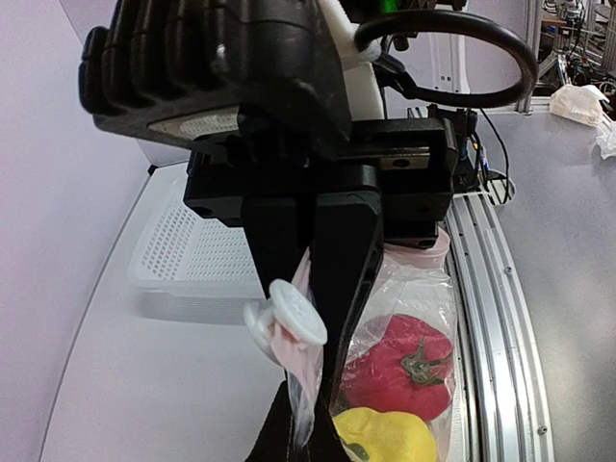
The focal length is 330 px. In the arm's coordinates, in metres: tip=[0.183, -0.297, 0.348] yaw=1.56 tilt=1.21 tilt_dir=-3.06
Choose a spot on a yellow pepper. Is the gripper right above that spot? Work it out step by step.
Yellow pepper: at (375, 437)
Spot straight below the gripper: (297, 394)
Gap right in the picture ≈ 0.021 m
Gap up in the picture ≈ -0.008 m
Picture right, in the arm's axes = (cos(yaw), sin(yaw)) = (cos(1.56), sin(1.56)) = (0.011, 1.000)
Picture up, in the arm's axes = (-sin(yaw), cos(yaw)) = (-1.000, 0.011)
Move = gap right * picture right + gap up * picture up = 0.021 * (0.011, 1.000) + (-0.008) * (-1.000, 0.011) = (0.008, 0.021) m
New position = tip + move = (0.183, -0.297) + (0.008, 0.021) = (0.191, -0.276) m
Distance to move = sqrt(0.008^2 + 0.021^2) = 0.022 m
Lined up (within 0.02 m)? 0.022 >= 0.02, so no
